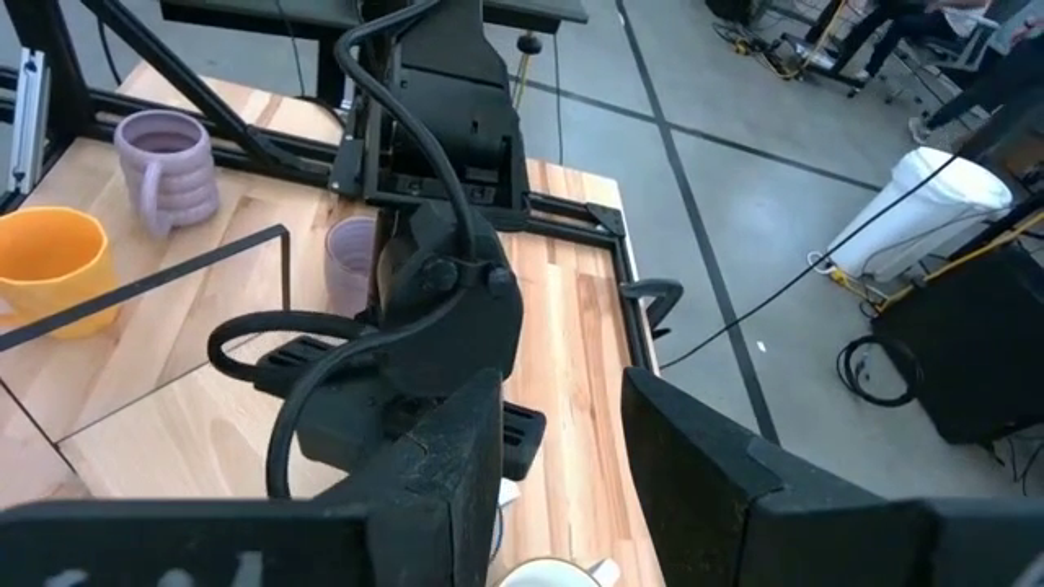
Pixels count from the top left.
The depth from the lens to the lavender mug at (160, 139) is 57.1 cm.
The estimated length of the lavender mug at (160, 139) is 12.4 cm.
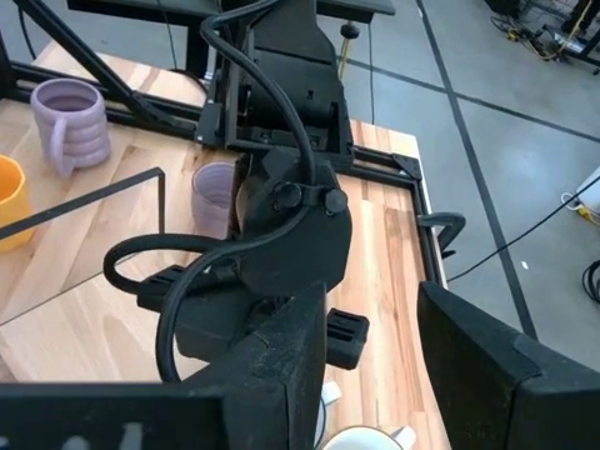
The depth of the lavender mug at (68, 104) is 57.0 cm.
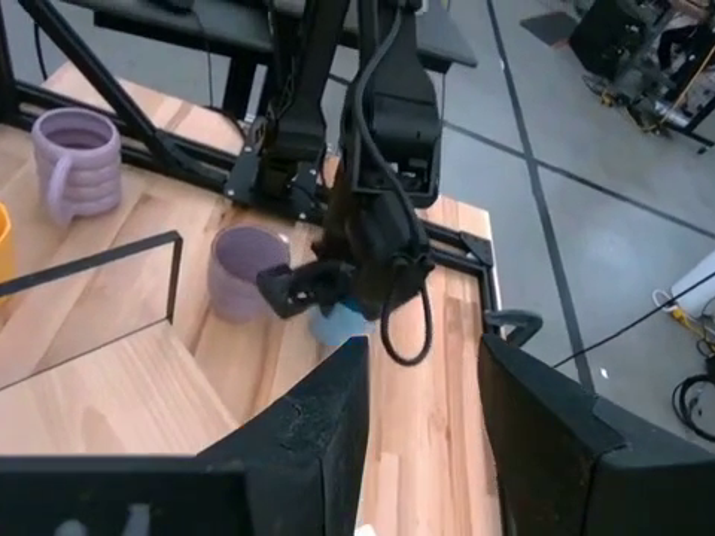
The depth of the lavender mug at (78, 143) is 56.6 cm.
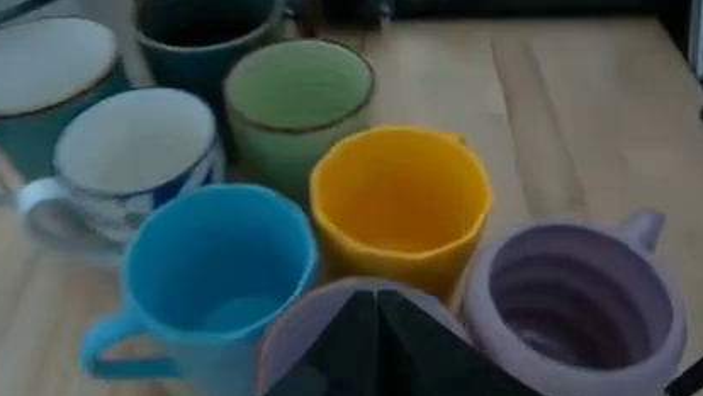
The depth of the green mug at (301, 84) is 33.4 cm.
